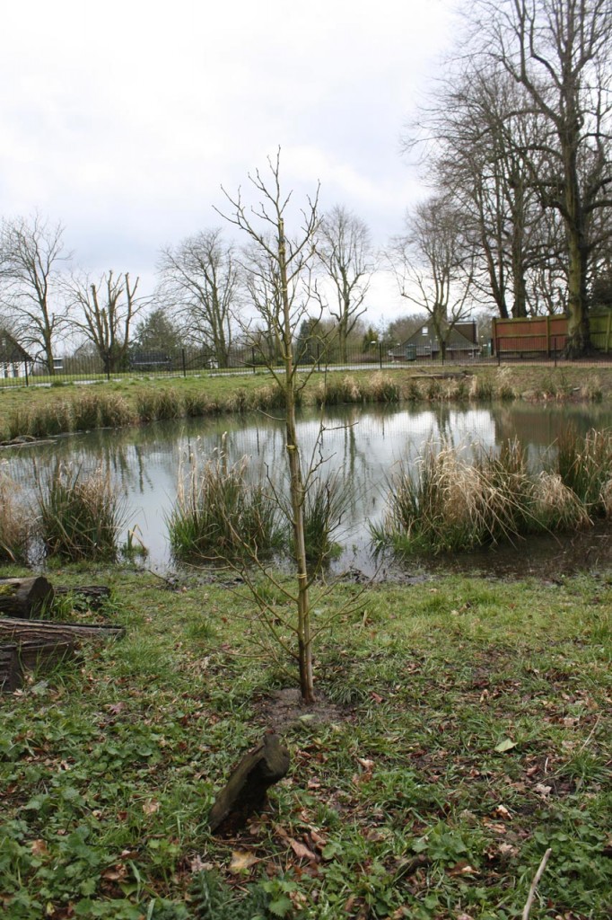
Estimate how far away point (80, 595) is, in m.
4.883
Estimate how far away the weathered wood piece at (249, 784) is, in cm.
237.3
